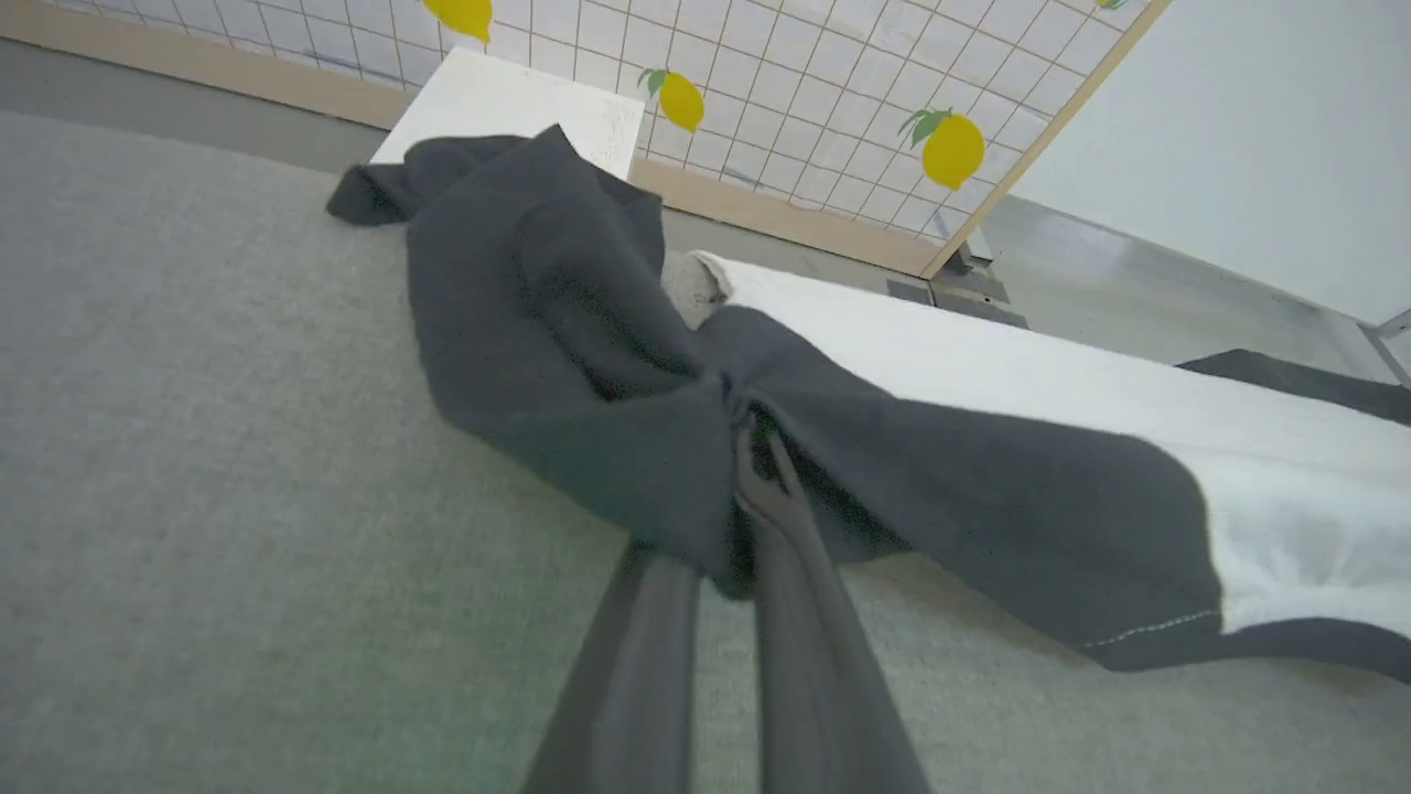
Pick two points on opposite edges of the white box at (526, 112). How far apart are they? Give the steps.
True size ≈ 22.8 cm
Endpoints: (410, 104), (642, 120)
Size in the image = √((642 − 410)² + (120 − 104)²) = 233 px
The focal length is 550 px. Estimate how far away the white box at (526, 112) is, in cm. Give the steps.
Distance from the camera = focal length × true size / size in the image = 550 × 22.8 / 233 = 53.8 cm
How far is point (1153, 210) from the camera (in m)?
0.86
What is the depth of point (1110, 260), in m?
0.97
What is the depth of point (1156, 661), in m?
0.15
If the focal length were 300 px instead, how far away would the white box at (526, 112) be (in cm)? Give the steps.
Distance from the camera = focal length × true size / size in the image = 300 × 22.8 / 233 = 29.4 cm
